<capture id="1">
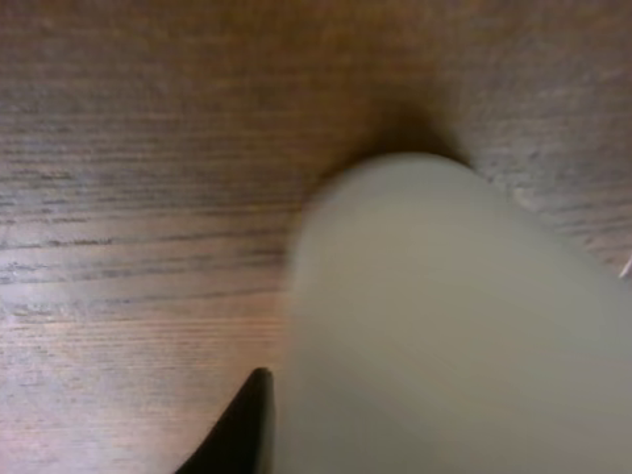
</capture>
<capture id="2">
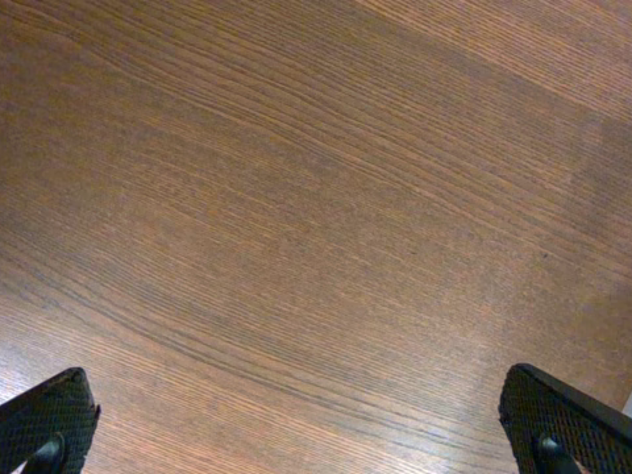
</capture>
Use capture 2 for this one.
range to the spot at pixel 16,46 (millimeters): 280
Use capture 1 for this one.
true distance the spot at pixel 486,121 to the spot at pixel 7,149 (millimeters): 115
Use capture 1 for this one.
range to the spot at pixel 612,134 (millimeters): 111
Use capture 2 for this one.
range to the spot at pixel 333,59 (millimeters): 292
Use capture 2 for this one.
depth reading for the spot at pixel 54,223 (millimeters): 287
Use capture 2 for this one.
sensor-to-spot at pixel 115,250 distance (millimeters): 290
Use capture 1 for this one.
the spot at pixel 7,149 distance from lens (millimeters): 98
